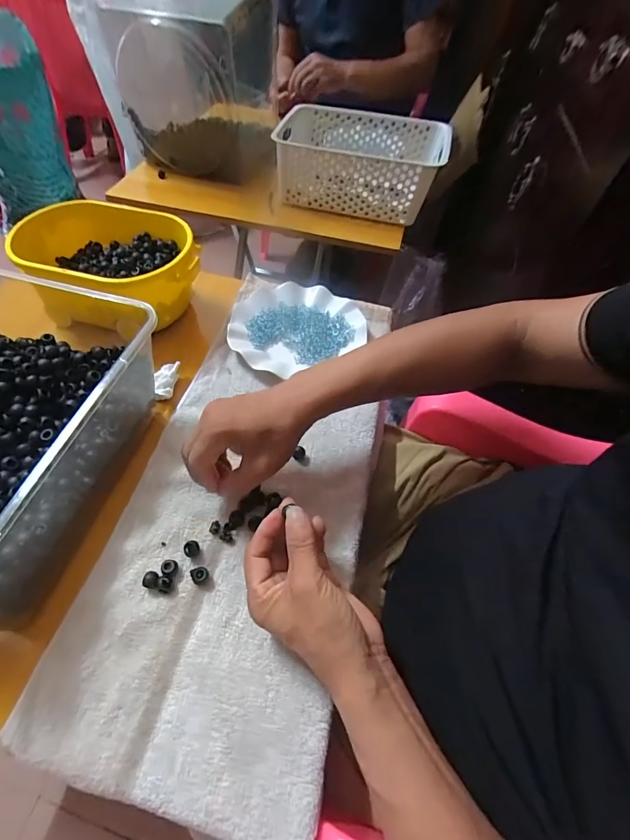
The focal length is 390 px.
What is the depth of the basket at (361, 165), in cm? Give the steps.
Opposite edges: (271, 134), (448, 161)
True size ≈ 35.2 cm
Size in pixels = √((448 − 271)² + (161 − 134)²) = 179 px
Depth = focal length × true size / size in pixels = 390 × 35.2 / 179 = 76.7 cm
